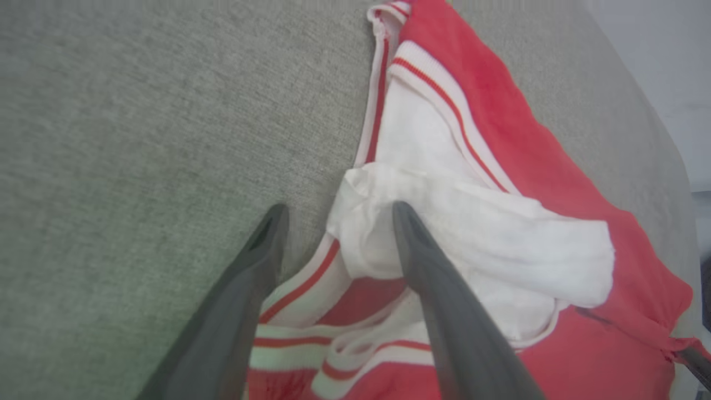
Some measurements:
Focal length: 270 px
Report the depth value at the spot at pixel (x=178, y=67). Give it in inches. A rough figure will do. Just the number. 4
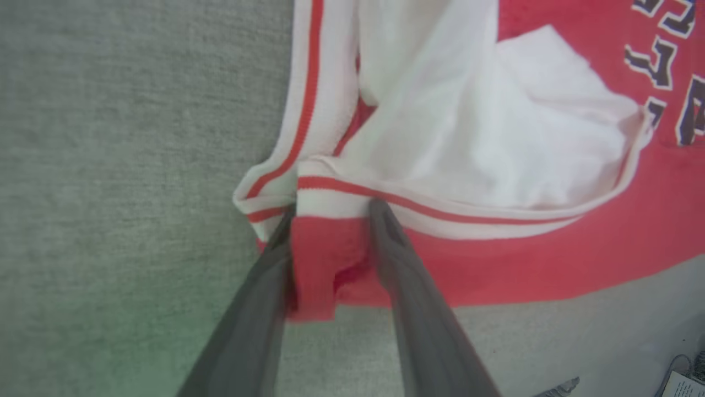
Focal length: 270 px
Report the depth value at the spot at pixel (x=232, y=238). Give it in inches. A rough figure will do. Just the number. 3
